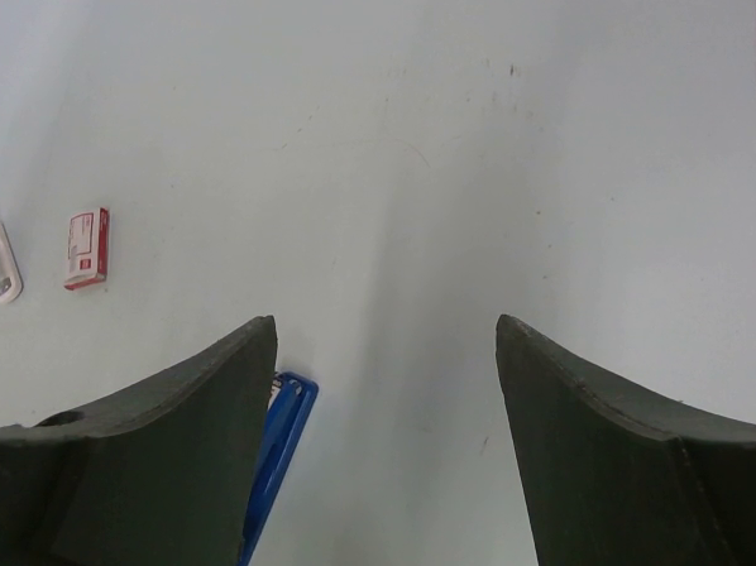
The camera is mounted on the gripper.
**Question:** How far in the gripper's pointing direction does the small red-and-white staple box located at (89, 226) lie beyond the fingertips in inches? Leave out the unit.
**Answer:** 9.7

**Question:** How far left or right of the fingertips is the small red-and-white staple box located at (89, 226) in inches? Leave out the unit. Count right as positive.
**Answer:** -11.2

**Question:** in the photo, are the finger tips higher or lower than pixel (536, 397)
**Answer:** higher

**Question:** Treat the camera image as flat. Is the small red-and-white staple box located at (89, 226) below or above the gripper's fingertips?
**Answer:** above

